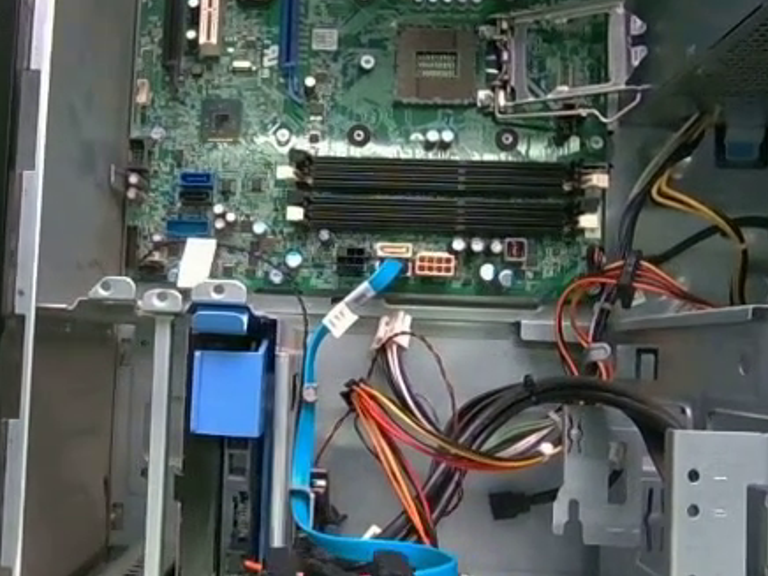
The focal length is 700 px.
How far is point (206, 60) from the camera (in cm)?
36.3
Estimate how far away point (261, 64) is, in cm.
36.2
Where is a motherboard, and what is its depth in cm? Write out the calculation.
Location: (384, 66)
Edges: (134, 78), (614, 93)
Span in the image = √((614 - 134)² + (93 - 78)²) = 480 px
True span ≈ 23.9 cm
Depth = focal length · true span / span in the image = 700 · 23.9 / 480 = 34.9 cm
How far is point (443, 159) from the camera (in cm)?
35.2
